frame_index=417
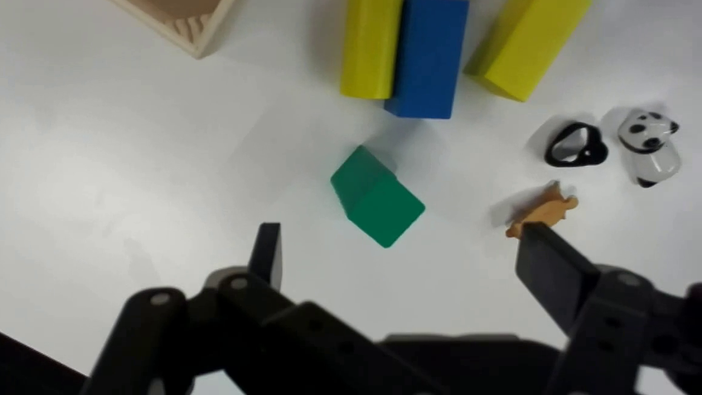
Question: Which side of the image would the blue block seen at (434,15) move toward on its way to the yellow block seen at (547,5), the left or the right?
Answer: Right

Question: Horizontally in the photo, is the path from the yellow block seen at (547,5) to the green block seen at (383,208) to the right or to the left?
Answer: Left

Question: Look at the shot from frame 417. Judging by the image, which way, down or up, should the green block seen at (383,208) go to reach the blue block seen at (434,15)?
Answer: Up

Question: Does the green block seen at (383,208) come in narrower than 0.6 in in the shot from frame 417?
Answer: No

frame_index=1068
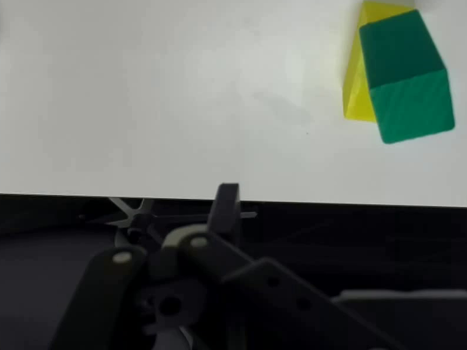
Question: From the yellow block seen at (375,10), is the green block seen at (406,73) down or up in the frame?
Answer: Down

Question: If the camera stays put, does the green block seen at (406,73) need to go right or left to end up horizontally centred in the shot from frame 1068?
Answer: Left

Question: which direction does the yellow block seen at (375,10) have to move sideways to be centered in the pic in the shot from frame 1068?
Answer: Left

